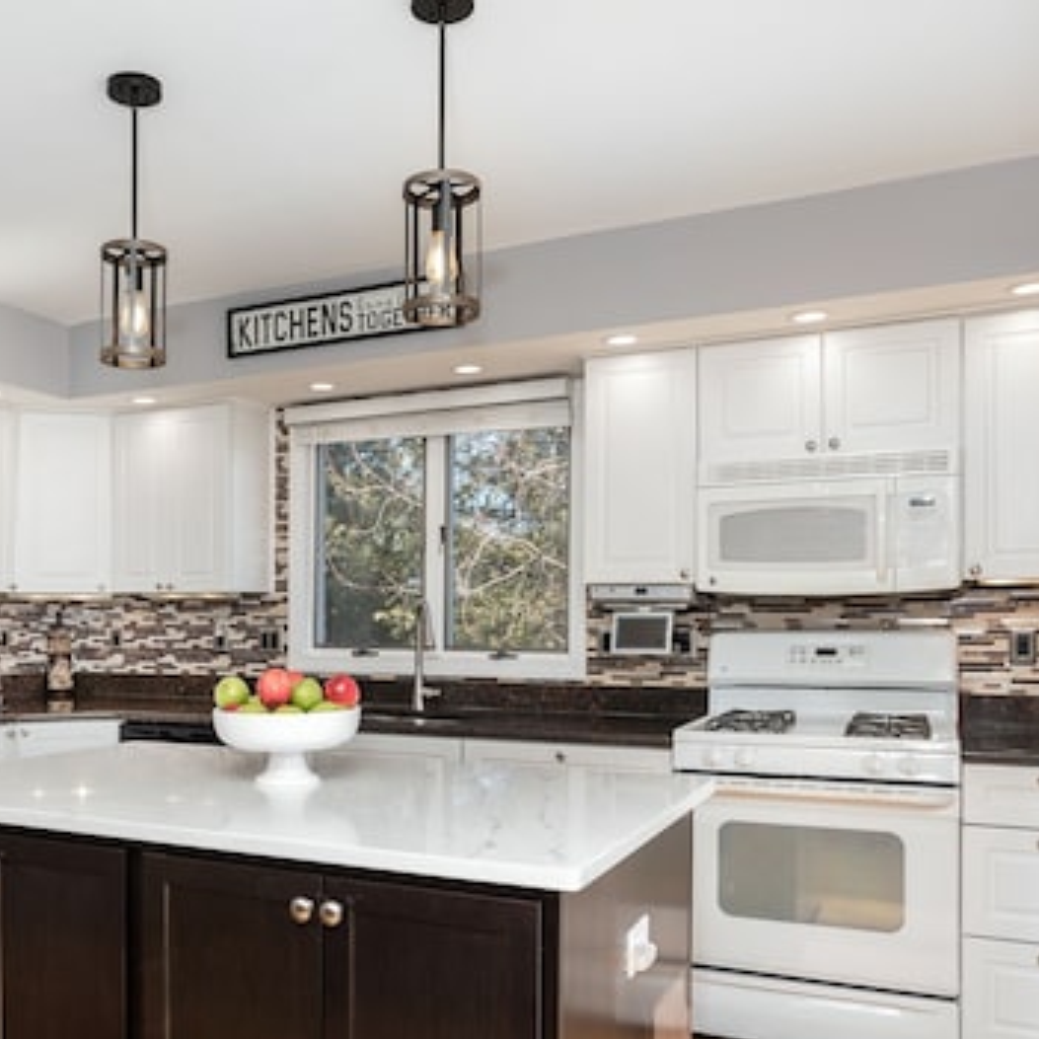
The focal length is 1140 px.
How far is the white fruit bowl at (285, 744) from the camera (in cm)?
229.3
